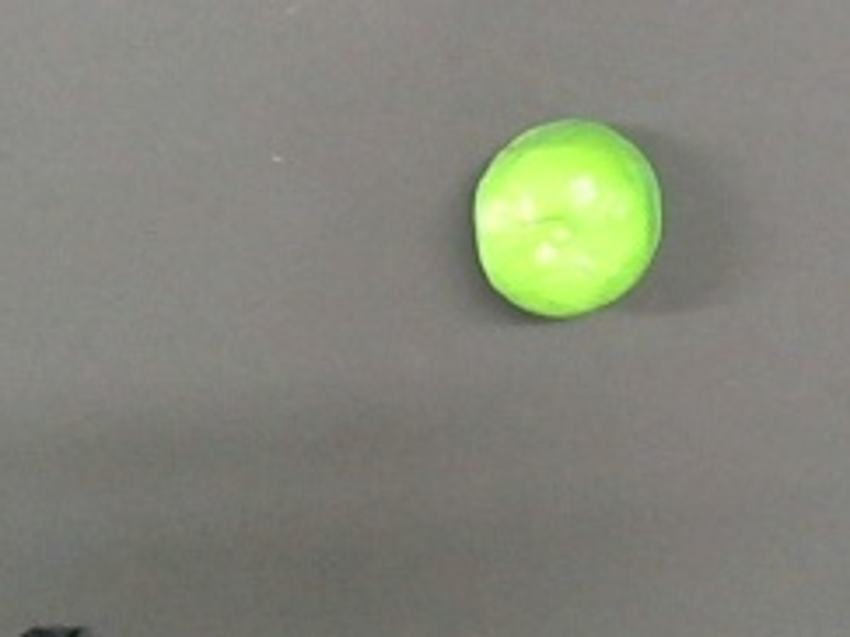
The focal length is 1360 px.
### After a pan to centre the apple that goes twice as far as needed, on which side of centre does the apple end up, left or right?
Left

### If you had to point to where the apple isn't, would you point left or right of centre?
Left

